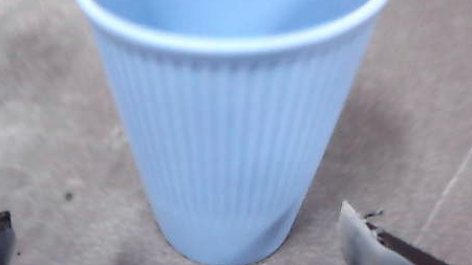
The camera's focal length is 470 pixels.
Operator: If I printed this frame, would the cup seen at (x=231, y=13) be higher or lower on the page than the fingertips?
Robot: higher
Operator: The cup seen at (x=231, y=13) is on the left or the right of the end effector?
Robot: right
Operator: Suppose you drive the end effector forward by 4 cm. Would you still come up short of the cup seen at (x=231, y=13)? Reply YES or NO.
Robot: YES
